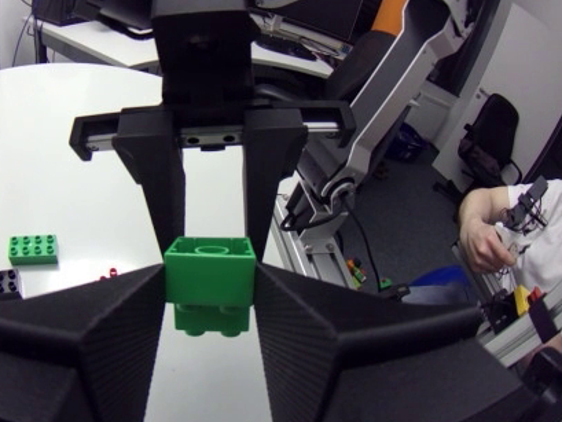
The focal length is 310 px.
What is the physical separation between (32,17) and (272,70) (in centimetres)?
108.7

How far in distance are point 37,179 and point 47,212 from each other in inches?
2.86

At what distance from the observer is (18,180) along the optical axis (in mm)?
343

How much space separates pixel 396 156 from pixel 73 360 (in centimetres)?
287.0

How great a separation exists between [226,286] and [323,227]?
337 millimetres

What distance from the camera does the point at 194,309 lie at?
114mm

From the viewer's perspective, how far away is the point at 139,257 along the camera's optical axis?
1.183 ft

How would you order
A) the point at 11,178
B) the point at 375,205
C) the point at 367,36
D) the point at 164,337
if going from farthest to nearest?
the point at 375,205, the point at 367,36, the point at 11,178, the point at 164,337

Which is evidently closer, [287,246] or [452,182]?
[287,246]

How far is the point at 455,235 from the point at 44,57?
287.3cm

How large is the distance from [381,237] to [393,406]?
1866mm

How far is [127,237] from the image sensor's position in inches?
14.66

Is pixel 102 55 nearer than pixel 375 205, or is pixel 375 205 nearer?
pixel 102 55

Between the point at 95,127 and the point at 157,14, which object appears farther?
the point at 95,127

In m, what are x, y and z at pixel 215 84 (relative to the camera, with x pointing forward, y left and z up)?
(0.142, 0.031, 0.062)

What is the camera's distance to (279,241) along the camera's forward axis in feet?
1.520

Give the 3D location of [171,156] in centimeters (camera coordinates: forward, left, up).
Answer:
(13.6, 5.0, 2.5)

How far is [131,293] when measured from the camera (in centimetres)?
6.5

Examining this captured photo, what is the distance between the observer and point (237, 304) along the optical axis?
108 mm

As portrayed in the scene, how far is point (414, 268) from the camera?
1720 millimetres

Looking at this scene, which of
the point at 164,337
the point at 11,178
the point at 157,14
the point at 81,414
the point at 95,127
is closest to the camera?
the point at 81,414

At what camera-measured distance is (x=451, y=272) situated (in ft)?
3.874

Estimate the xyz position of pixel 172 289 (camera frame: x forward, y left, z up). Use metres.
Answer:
(0.103, 0.037, -0.028)
